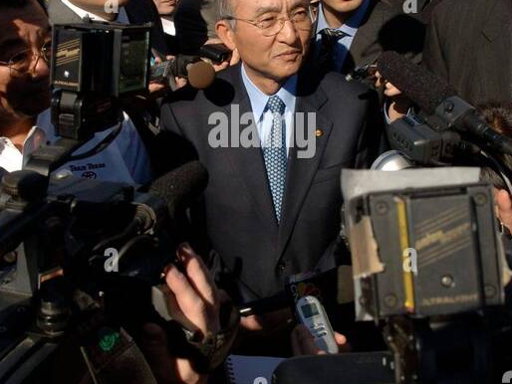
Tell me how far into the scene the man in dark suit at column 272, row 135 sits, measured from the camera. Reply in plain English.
The distance between the lens and the man in dark suit at column 272, row 135 is 193.2 cm.
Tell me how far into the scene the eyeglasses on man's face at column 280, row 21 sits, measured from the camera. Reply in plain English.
The distance between the lens and the eyeglasses on man's face at column 280, row 21 is 190.3 cm.
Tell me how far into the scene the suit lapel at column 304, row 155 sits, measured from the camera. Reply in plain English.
The distance between the lens and the suit lapel at column 304, row 155 is 190.7 cm.
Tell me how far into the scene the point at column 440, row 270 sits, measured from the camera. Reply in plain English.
The distance between the lens and the point at column 440, row 270 is 88.2 cm.
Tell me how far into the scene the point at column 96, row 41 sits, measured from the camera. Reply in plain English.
The distance between the lens and the point at column 96, row 41 is 121.5 cm.
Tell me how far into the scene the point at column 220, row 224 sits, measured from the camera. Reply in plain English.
The distance between the lens and the point at column 220, row 224 is 188.7 cm.
